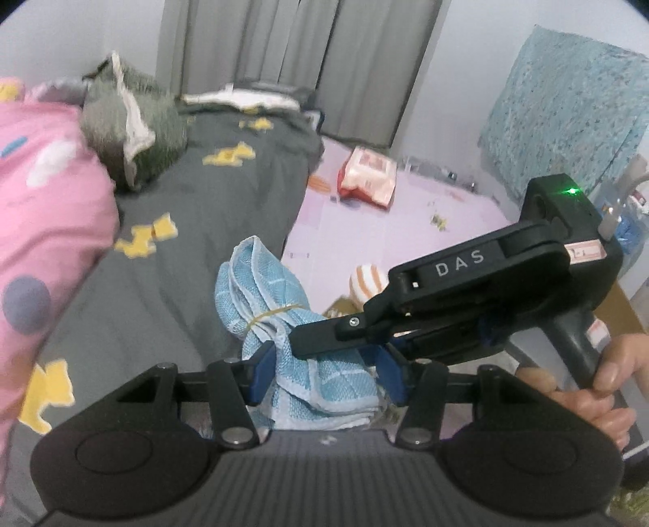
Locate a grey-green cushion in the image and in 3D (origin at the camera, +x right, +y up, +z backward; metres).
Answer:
(130, 125), at (-0.281, 0.215, -0.325)

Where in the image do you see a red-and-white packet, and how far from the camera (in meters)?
[367, 174], 0.570 meters

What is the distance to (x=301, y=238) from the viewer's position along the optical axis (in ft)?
1.442

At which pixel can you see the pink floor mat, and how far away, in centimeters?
(406,219), 58.8 centimeters

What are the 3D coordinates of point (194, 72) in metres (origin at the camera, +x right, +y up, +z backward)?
(-1.155, 1.773, -2.011)

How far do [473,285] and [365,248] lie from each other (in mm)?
377

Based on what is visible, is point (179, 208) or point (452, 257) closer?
point (452, 257)

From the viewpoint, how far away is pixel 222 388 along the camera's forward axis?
82 millimetres

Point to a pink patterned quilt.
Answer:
[45,202]

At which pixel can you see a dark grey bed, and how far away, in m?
[183, 243], 0.284 m

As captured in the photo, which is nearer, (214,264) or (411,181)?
(214,264)

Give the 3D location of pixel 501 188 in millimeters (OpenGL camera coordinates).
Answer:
(1147, 584, -1713)

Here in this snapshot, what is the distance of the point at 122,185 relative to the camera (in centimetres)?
37.2

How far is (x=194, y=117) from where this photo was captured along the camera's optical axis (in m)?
0.663

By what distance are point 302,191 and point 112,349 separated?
404 mm

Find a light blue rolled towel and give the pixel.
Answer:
[264, 292]

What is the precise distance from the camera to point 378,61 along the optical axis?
6.155ft

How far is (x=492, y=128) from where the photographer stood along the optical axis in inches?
68.48

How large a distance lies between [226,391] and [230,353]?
191mm

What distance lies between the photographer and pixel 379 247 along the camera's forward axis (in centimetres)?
49.0

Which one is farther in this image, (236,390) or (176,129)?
(176,129)

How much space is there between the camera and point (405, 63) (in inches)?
73.20

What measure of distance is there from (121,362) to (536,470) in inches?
9.92
